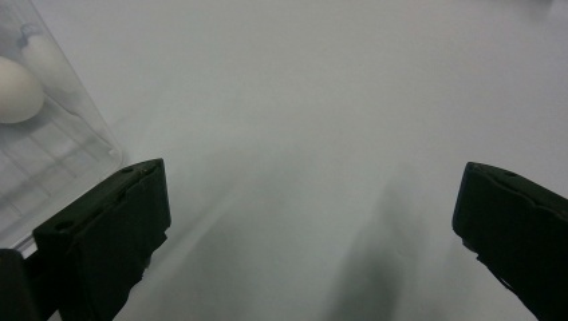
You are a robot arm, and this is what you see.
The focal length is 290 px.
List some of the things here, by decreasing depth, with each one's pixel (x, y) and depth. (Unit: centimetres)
- white egg: [22, 96], 12.9 cm
- clear plastic container: [51, 158], 12.2 cm

